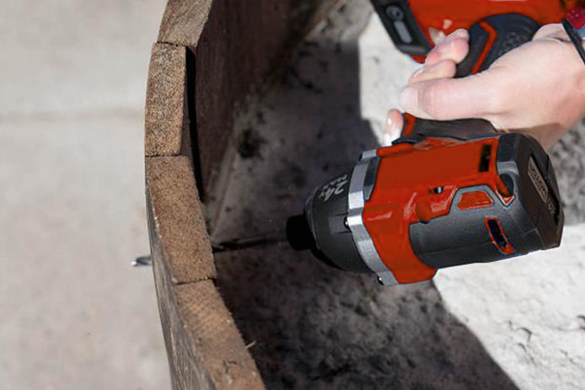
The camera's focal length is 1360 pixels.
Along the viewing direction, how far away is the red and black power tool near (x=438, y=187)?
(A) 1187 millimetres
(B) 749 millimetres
(B)
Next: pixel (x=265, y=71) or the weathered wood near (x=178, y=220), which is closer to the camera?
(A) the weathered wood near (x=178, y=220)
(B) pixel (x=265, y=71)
(A)
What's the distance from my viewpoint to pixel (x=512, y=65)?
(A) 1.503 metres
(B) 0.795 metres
(B)
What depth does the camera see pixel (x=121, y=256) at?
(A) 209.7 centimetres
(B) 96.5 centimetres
(B)
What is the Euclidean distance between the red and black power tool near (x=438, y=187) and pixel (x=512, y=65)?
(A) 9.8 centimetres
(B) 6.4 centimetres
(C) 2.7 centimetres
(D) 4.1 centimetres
(A)
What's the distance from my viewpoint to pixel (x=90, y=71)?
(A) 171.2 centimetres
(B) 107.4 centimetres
(B)
